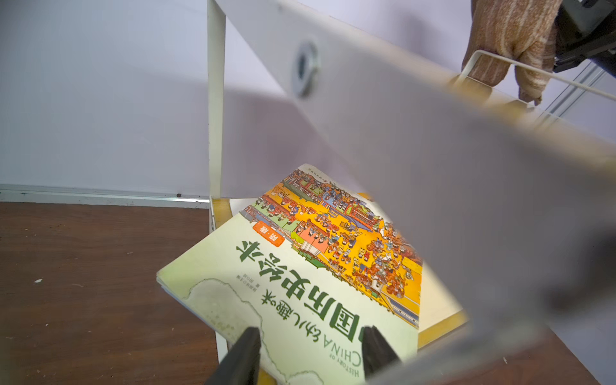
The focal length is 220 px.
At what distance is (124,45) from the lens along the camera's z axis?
0.284 metres

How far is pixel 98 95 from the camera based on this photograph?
307mm

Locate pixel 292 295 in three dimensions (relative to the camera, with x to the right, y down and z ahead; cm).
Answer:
(-1.1, 7.5, 16.6)

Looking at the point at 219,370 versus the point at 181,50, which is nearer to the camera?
the point at 219,370

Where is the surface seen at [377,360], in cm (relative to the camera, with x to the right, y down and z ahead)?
(2.5, 5.5, 7.5)

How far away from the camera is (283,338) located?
0.481 feet

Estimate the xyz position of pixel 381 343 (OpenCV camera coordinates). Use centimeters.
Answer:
(2.8, 5.3, 8.0)

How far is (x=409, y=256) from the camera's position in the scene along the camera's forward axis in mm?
229

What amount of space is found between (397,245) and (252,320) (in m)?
0.164

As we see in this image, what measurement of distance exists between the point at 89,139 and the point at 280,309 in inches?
15.92

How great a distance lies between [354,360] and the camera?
14.8 cm

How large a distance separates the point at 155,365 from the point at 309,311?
0.229 meters

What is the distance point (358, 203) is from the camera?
26.3cm

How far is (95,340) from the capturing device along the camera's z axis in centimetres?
25.4

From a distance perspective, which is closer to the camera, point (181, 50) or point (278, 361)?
point (278, 361)

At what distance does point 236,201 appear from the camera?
0.843ft

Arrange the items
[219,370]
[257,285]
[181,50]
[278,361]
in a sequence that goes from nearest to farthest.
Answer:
[219,370]
[278,361]
[257,285]
[181,50]

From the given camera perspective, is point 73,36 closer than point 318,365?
No

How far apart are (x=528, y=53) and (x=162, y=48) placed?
0.421 meters

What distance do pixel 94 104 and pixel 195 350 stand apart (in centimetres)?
35.3

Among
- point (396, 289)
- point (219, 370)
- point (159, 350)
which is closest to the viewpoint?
point (219, 370)

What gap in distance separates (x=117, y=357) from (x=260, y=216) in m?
0.238

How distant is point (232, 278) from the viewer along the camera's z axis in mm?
165
